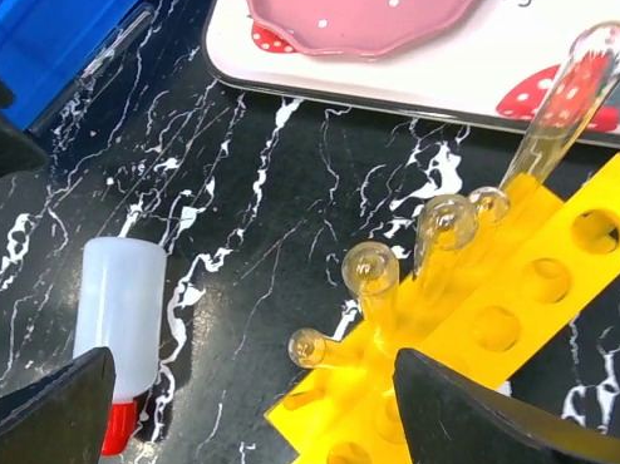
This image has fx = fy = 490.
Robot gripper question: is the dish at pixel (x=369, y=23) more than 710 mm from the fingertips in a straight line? Nope
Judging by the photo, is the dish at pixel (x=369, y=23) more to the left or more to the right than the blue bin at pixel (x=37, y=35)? right
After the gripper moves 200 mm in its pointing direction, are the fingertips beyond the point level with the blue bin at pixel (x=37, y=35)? Nope
